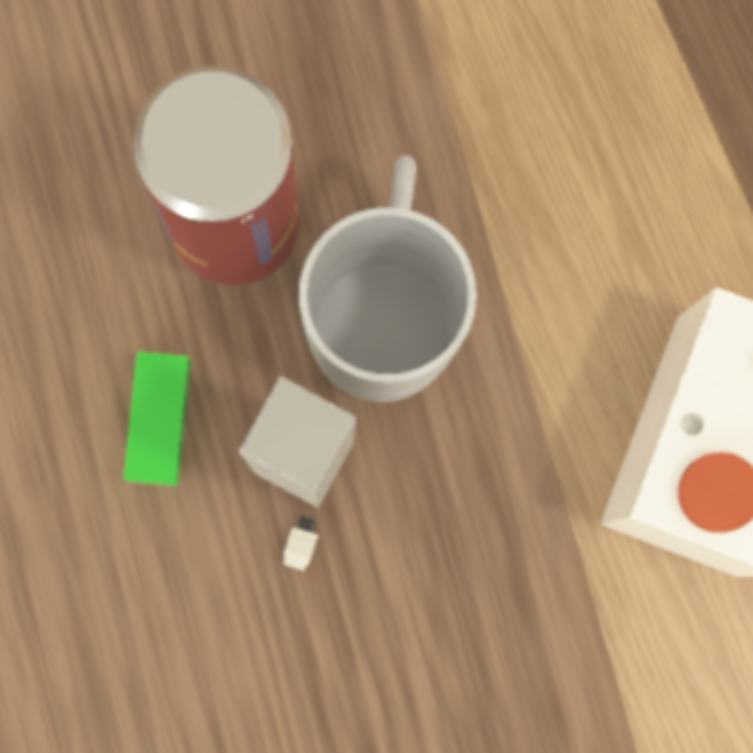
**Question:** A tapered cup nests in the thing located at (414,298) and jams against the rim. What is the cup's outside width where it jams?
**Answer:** roughly 3 inches

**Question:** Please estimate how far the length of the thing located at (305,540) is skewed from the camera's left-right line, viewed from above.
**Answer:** roughly 73°

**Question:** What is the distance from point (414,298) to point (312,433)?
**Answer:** roughly 6 inches

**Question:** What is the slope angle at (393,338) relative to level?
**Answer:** roughly 0°

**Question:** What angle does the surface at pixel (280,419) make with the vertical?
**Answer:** roughly 90°

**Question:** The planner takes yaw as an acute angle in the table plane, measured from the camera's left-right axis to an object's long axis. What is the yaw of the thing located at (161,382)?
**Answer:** roughly 85°

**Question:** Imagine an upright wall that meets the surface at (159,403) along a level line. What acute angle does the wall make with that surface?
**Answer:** roughly 90°

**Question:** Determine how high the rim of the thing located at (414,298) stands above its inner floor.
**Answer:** roughly 3 inches

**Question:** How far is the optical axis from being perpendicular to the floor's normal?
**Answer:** roughly 80°

